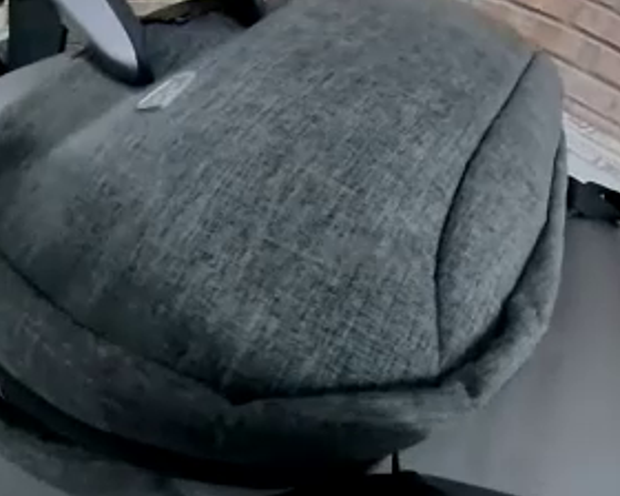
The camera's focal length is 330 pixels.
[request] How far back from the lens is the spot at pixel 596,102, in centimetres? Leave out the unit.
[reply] 43.9
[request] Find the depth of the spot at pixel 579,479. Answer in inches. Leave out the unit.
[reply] 3.7
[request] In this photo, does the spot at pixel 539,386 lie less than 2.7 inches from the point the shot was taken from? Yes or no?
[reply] no
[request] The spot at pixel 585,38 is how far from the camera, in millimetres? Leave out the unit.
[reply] 407
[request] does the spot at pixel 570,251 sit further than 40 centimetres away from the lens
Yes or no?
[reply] no
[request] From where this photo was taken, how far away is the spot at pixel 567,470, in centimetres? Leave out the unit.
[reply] 9.7
